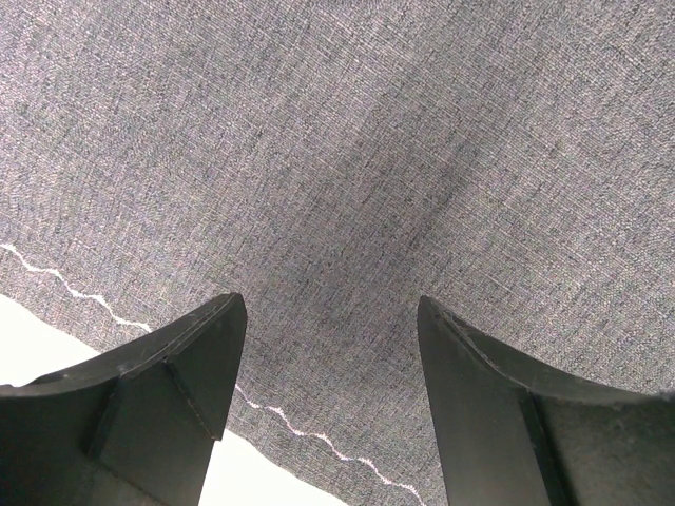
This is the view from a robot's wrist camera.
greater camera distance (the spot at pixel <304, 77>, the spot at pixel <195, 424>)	The spot at pixel <304, 77>
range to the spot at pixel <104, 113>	0.158 m
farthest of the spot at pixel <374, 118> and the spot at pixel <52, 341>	The spot at pixel <52, 341>
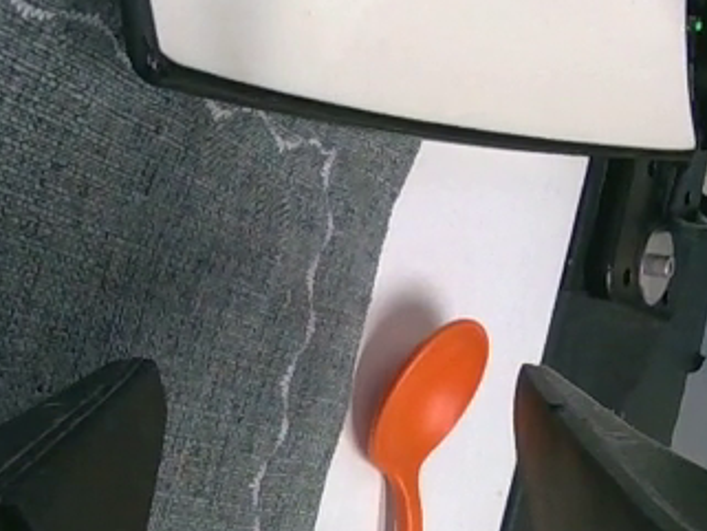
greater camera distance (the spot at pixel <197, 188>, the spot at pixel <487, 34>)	The spot at pixel <487, 34>
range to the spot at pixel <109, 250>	0.151 m
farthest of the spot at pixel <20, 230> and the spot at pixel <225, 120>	The spot at pixel <225, 120>
